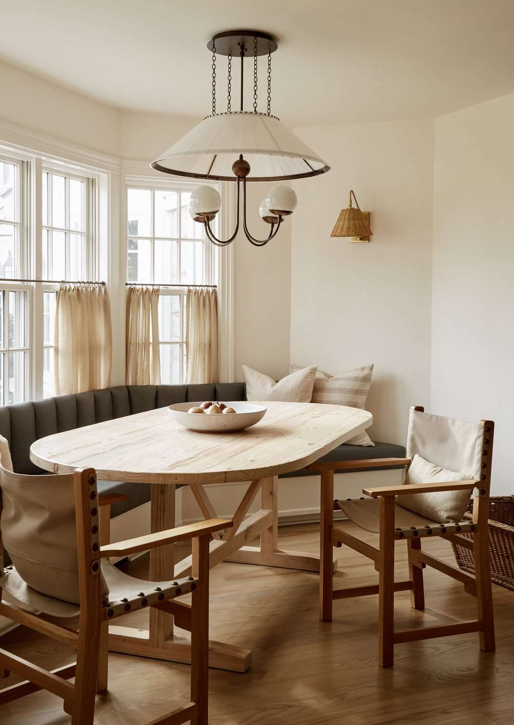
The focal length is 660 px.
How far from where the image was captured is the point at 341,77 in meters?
3.87

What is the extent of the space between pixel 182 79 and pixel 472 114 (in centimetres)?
197

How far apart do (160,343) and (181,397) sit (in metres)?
0.50

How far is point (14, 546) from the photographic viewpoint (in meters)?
1.93

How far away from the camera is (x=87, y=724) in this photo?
5.77 ft

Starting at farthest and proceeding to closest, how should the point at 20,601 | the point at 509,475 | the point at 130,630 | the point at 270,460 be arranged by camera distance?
the point at 509,475 > the point at 130,630 > the point at 270,460 > the point at 20,601

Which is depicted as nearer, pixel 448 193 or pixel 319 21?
pixel 319 21

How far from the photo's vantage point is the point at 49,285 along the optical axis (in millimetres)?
4238

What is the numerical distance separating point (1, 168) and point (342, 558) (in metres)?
3.07

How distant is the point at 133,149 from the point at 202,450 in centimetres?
297

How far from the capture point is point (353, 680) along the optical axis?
2.52m

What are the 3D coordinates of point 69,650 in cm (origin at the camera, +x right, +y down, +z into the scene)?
(-79, 122, 277)

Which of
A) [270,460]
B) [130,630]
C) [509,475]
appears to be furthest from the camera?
[509,475]

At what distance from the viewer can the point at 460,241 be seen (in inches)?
180

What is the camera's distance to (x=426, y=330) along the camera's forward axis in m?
4.86

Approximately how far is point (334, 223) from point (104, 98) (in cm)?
185

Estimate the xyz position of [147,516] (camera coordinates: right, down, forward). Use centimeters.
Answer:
(-63, 88, 376)

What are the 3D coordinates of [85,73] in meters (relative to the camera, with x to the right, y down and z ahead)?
(-1.02, -1.71, 3.89)

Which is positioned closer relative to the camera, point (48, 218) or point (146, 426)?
point (146, 426)

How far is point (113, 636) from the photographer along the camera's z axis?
2734 millimetres

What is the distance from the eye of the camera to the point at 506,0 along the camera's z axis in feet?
9.48

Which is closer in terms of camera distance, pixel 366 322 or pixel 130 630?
pixel 130 630

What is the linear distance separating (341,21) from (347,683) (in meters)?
2.90
